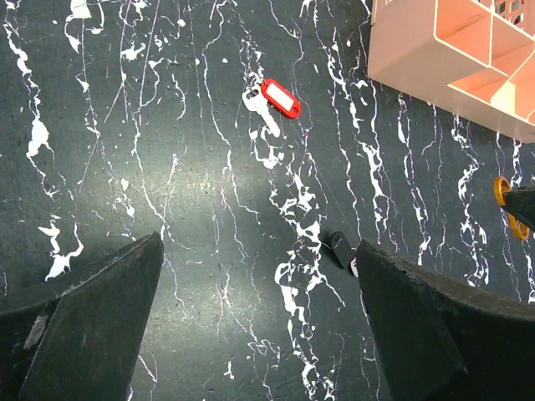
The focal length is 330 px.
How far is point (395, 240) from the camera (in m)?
0.38
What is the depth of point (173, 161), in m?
0.28
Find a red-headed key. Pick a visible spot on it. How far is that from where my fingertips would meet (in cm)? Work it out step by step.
Where the fingertips would meet: pixel (257, 244), depth ≈ 14.9 cm
Red-headed key: pixel (273, 92), depth ≈ 32.1 cm
Ahead = object depth − fingertip depth = 32.1 − 14.9 = 17.2 cm
Right of the fingertips ≈ 1.4 cm
Down from the fingertips ≈ -12.7 cm
Distance = √(ahead² + right² + down²) = √(17.2² + 1.4² + (-12.7)²) = 21.4 cm
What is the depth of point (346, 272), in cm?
34.7
